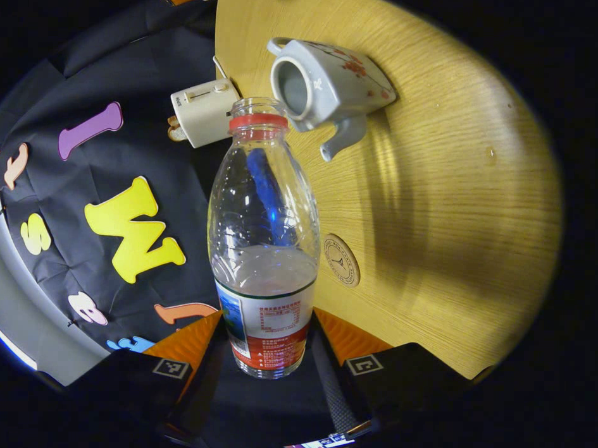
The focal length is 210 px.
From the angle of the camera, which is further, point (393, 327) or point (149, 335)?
point (149, 335)

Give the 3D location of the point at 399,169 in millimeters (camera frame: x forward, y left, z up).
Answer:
(156, -89, 54)

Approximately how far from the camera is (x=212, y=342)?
3.44 inches

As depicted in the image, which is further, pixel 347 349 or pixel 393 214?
pixel 393 214

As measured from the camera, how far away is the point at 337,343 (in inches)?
3.56

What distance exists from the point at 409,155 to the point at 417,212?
0.056 meters

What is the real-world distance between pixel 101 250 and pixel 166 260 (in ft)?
0.936

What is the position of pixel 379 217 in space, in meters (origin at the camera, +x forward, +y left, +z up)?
(0.212, -0.089, 0.008)

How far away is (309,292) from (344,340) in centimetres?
3.9

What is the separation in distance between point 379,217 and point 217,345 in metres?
0.201

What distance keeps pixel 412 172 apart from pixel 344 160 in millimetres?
94

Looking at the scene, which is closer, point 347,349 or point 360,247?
point 347,349

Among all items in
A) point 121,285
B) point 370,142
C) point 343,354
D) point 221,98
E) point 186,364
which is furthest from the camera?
point 121,285

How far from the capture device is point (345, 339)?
0.094 metres

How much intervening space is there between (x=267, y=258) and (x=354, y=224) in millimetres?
200

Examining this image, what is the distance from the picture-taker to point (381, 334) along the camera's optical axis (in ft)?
0.919

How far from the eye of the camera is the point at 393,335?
0.806 feet

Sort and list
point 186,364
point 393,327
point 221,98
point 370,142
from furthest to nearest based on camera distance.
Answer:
point 221,98, point 393,327, point 370,142, point 186,364

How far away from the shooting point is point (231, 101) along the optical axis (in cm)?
34.0

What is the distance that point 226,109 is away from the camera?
0.343 metres

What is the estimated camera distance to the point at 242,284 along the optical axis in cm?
8.5

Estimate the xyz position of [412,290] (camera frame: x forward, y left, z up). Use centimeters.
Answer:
(19.3, -13.2, -8.3)

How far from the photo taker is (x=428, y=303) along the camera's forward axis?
171 mm
